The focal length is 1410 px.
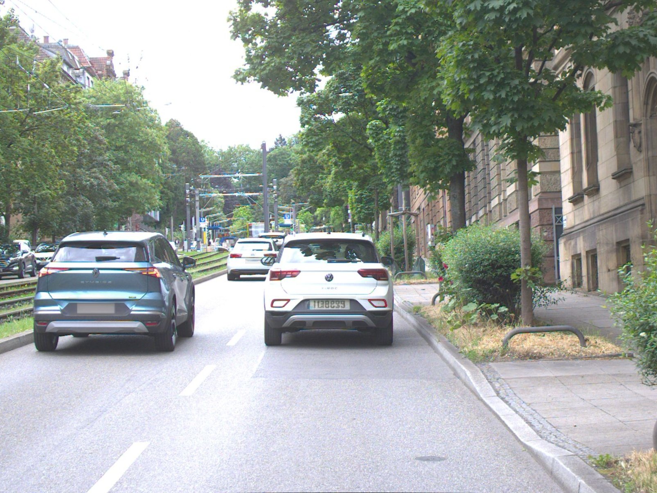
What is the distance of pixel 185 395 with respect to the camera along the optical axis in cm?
1374

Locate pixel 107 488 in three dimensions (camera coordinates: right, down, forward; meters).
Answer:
(-1.36, 1.48, 8.69)

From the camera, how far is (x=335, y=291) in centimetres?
1814

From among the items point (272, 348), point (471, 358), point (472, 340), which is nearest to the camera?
point (471, 358)

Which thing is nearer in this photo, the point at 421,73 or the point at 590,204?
the point at 421,73

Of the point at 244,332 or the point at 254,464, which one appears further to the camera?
the point at 244,332

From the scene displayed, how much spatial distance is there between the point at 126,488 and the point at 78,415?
3692mm

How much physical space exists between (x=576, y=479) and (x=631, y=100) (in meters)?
17.6

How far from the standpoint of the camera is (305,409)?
12504mm

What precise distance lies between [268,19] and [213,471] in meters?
16.6

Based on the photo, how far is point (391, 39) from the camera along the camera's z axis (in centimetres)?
2174

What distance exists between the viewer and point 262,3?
24093 mm

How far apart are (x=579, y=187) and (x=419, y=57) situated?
963 centimetres

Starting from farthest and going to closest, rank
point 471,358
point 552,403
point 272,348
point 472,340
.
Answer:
point 272,348 → point 472,340 → point 471,358 → point 552,403

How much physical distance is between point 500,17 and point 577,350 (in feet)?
11.9

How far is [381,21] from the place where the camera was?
22.7 meters

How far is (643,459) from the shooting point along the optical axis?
8.64m

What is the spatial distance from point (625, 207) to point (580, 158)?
4.65 metres

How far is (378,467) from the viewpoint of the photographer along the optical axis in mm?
9349

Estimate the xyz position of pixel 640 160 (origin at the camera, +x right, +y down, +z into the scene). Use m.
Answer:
(5.51, -1.51, 24.80)

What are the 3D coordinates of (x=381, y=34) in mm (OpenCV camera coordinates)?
(831, -3281, 21900)

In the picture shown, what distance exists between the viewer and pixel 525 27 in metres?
14.7

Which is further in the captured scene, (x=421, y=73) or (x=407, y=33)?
(x=421, y=73)
